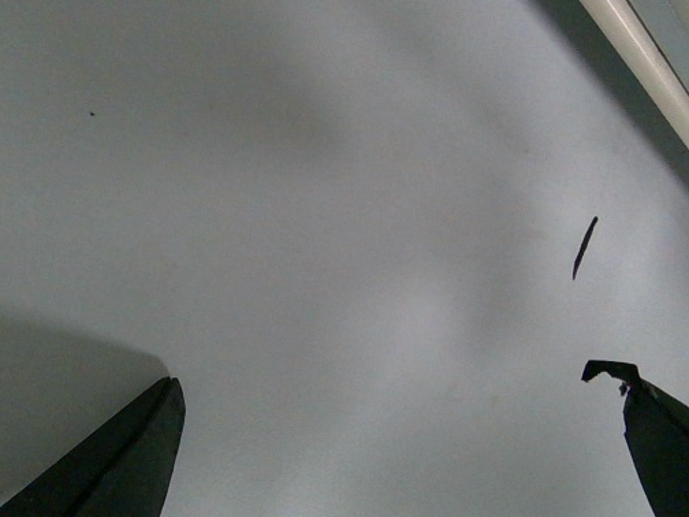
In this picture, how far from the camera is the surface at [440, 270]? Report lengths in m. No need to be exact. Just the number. 0.14
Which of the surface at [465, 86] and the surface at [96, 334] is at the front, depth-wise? surface at [96, 334]
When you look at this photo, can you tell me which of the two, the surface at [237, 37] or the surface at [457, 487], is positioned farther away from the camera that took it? surface at [457, 487]
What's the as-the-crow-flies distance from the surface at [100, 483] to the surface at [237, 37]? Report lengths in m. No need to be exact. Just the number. 0.08
